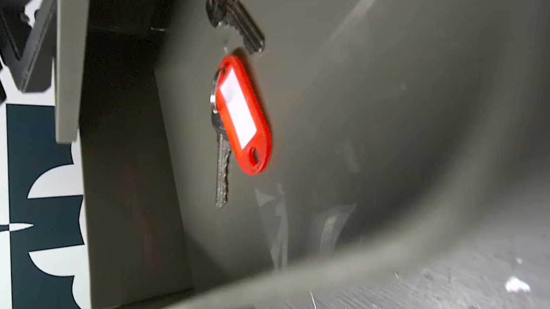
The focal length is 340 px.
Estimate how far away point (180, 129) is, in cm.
20.2
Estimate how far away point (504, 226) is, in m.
0.186
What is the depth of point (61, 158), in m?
0.654
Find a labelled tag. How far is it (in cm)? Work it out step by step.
Location: (238, 105)
Endpoints: (222, 61), (261, 170)
Apparent size = sqrt((261 - 222)^2 + (170 - 61)^2) = 116 px
True size ≈ 4.0 cm
Depth = focal length * true size / apparent size = 340 * 4.0 / 116 = 11.7 cm
